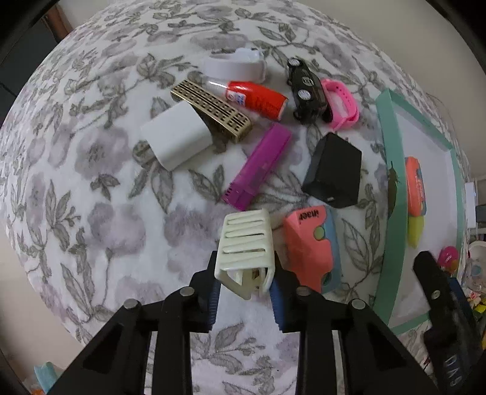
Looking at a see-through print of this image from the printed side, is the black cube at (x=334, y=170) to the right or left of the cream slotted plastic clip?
right

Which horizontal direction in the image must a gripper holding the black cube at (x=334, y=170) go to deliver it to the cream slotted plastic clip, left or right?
left

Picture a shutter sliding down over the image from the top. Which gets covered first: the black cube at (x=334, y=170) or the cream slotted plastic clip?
the black cube

